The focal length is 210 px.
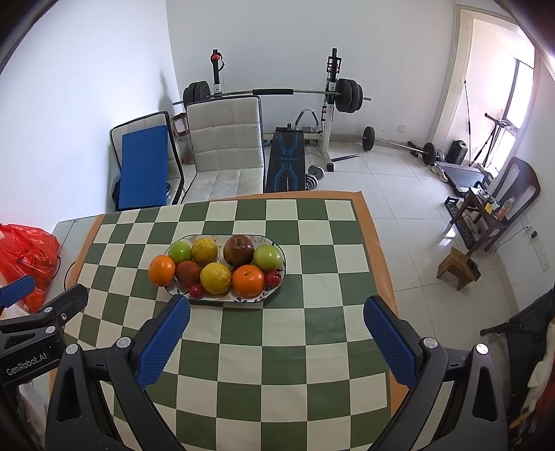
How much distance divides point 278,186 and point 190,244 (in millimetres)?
1127

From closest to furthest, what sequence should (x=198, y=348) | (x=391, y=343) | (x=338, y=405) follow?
(x=391, y=343)
(x=338, y=405)
(x=198, y=348)

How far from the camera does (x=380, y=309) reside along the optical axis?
92mm

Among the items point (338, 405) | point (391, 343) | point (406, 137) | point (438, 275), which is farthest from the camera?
point (406, 137)

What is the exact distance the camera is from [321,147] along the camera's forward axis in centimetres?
201.8

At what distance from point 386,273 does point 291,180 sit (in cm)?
121.1

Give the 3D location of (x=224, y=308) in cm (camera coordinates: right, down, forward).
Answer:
(-10.0, 14.4, 39.4)

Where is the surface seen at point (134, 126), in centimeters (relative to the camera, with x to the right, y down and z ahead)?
(-77.6, -59.7, 87.4)

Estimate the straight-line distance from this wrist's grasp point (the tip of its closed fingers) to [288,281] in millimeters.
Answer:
307

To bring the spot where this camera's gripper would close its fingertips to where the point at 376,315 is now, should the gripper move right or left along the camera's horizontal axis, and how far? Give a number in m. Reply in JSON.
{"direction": "right", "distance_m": 0.049}

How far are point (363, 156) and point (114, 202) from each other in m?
2.23

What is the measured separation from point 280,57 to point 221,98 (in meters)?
1.12

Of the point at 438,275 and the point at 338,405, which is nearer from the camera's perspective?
the point at 338,405

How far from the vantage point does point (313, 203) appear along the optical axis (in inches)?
22.17

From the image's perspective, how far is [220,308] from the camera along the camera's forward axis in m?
0.39

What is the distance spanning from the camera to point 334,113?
1.94m

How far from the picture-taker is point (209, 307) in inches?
15.49

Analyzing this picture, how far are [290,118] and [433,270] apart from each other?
1.88m

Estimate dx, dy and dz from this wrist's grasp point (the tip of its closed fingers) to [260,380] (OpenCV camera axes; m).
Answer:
(-0.028, 0.217, 0.181)

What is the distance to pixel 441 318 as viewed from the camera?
99.1 cm

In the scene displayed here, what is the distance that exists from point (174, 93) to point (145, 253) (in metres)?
1.92

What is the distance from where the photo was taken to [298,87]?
1687 millimetres

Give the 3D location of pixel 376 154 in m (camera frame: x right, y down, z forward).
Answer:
(1.109, -0.889, 2.057)

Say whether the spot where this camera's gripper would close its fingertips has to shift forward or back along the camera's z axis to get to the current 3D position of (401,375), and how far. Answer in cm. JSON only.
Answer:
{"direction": "back", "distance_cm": 6.7}

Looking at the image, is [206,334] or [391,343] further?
[206,334]

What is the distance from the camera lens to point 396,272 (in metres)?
1.21

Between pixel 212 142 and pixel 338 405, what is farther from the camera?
pixel 212 142
